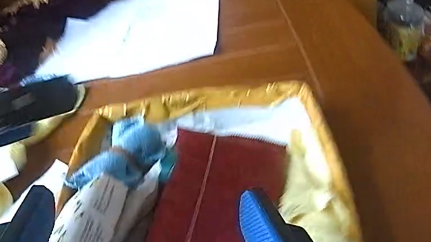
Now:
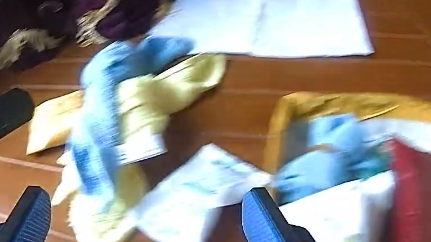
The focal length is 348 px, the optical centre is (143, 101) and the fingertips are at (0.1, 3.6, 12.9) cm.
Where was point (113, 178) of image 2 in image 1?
out of view
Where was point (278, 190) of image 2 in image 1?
[71, 188]
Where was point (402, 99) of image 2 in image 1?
[213, 91]
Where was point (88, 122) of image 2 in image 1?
out of view
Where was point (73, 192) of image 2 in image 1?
out of view
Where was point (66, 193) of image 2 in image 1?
out of view
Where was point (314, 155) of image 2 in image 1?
[101, 157]
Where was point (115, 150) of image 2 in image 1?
out of view
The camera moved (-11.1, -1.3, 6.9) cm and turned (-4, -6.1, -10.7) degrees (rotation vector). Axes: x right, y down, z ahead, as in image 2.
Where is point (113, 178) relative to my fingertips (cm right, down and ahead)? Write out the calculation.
Match in image 1: out of view, so can't triangulate
Depth ≈ 25.1 cm
Right of the camera ≈ -2.2 cm
Down from the camera ≈ 5.7 cm
From the fingertips = (right, down, depth) - fingertips = (-2.2, 5.7, 25.1) - (0.1, 3.6, 12.9) = (-2.3, 2.1, 12.2) cm
Between the fingers? no
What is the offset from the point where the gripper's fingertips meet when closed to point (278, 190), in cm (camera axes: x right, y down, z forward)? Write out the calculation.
Match in image 1: (71, 188)
Lens distortion: too large to triangulate
Depth ≈ 18.2 cm
Right of the camera ≈ 7.7 cm
Down from the camera ≈ 5.1 cm
From the fingertips = (right, down, depth) - fingertips = (7.7, 5.1, 18.2) - (0.1, 3.6, 12.9) = (7.6, 1.5, 5.3) cm
Between the fingers? no
